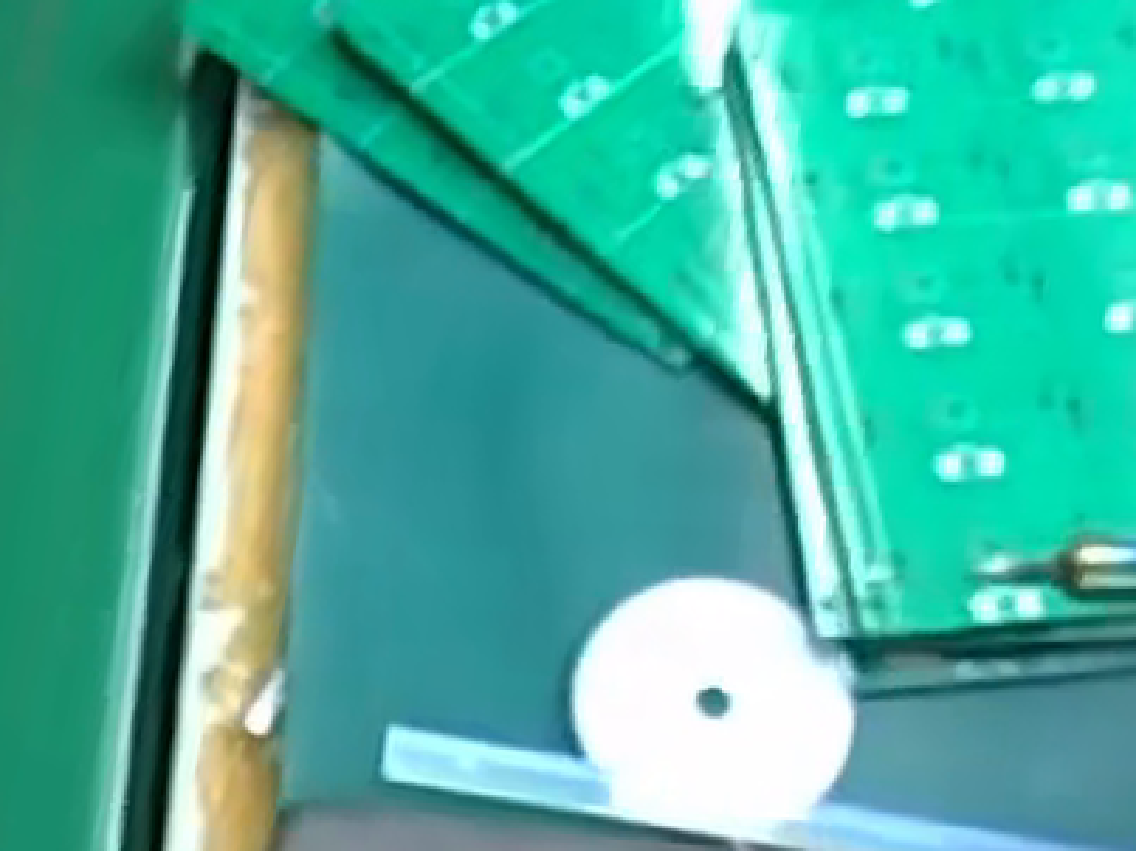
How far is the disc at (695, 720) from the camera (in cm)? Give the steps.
Opposite edges: (568, 705), (856, 705)
Actual size ≈ 4.4 cm
Apparent size = 856 - 568 = 288 px
Focal length ≈ 2240 px
Depth = focal length × actual size / apparent size = 2240 × 4.4 / 288 = 34.2 cm
